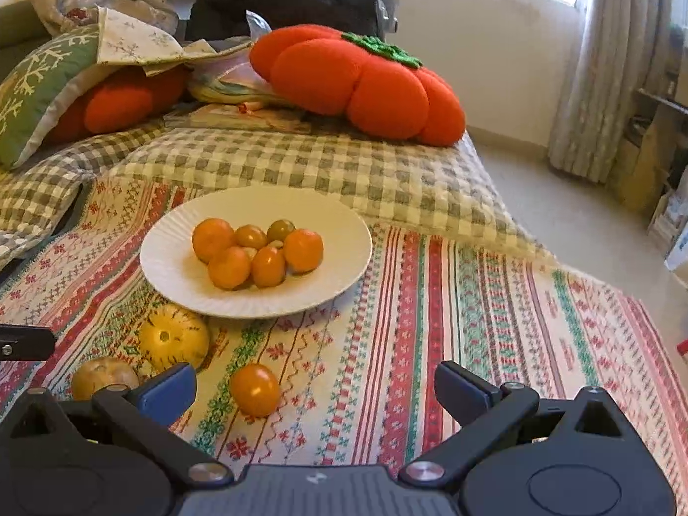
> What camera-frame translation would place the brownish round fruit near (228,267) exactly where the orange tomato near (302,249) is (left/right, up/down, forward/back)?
right by 6.1 centimetres, up by 1.6 centimetres and forward by 1.8 centimetres
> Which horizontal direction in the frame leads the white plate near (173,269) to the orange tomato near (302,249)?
right
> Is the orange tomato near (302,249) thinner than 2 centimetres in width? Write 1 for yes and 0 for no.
0
